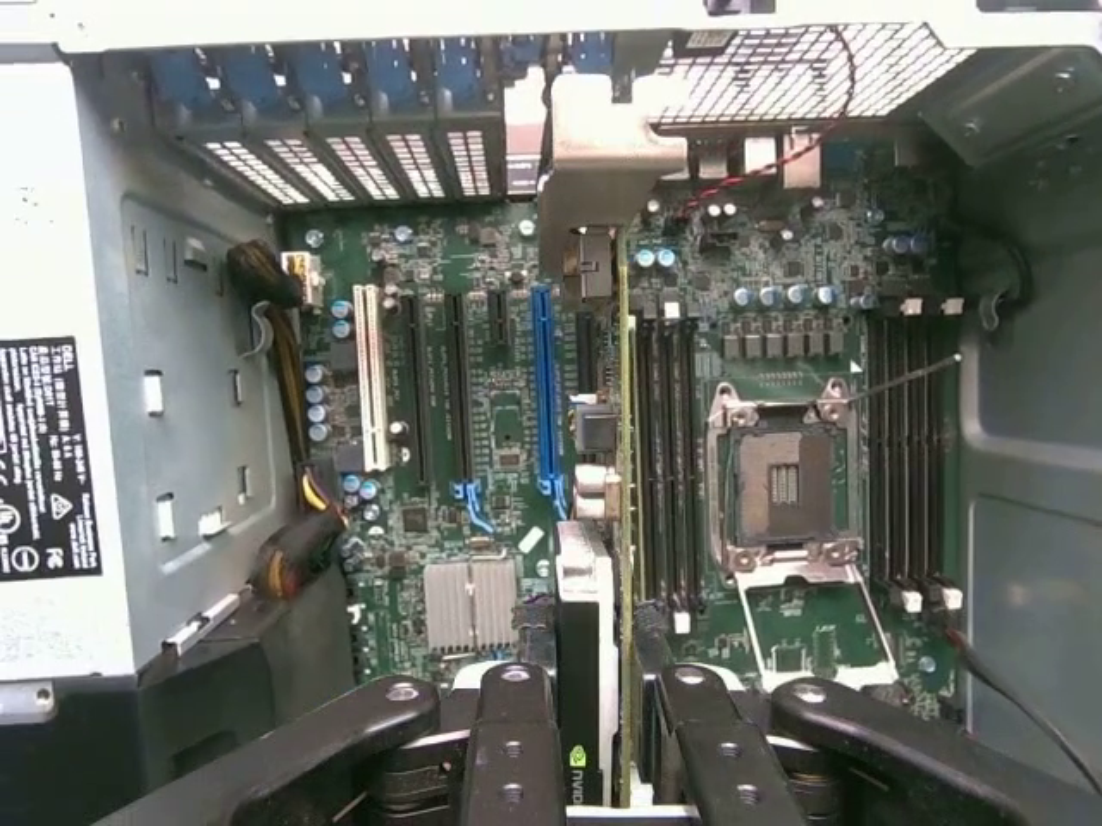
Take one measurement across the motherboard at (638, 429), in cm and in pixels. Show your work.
True size ≈ 31.6 cm
Edges: (310, 429), (954, 429)
Apparent size = 954 − 310 = 644 px
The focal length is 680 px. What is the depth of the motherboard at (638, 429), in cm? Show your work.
Depth = focal length × true size / apparent size = 680 × 31.6 / 644 = 33.4 cm
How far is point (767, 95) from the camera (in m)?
0.263
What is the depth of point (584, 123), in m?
0.114
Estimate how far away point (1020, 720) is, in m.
0.308
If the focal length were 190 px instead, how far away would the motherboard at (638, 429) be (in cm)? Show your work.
Depth = focal length × true size / apparent size = 190 × 31.6 / 644 = 9.3 cm
